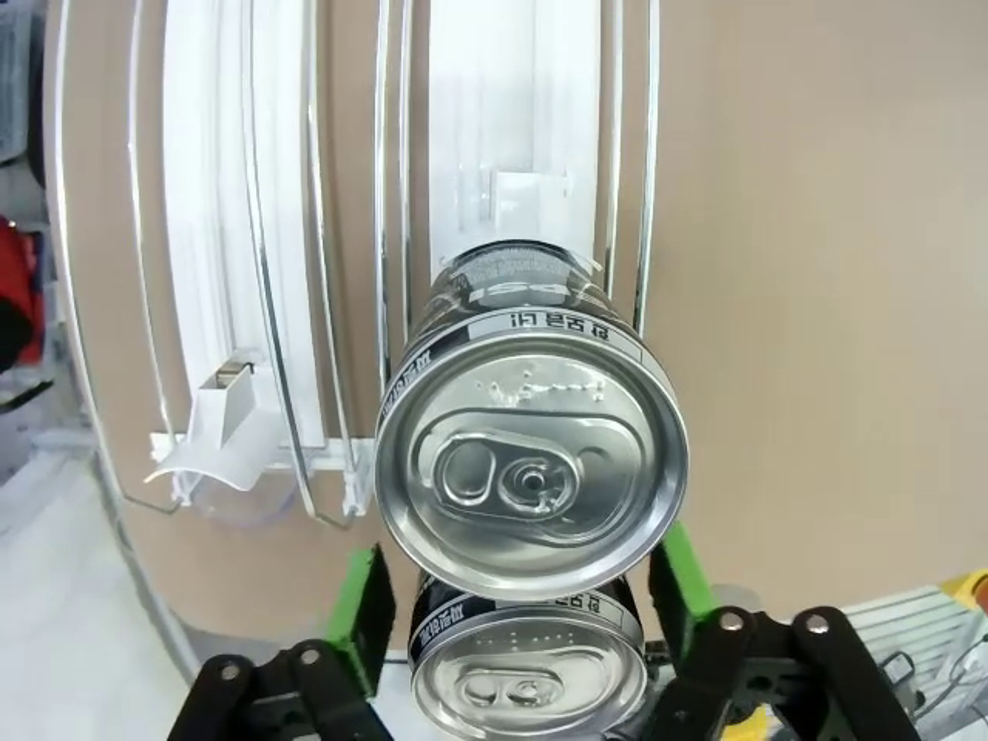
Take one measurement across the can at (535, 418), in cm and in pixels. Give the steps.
Physical span ≈ 5.4 cm
Opposite edges: (391, 531), (638, 338)
Apparent span = √((638 - 391)² + (531 - 338)²) = 313 px
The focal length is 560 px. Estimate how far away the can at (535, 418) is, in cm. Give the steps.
Distance = focal length × physical span / apparent span = 560 × 5.4 / 313 = 9.7 cm
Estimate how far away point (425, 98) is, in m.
0.193
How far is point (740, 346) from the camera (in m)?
0.240
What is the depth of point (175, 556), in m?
0.284
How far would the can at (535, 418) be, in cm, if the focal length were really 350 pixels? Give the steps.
Distance = focal length × physical span / apparent span = 350 × 5.4 / 313 = 6.0 cm
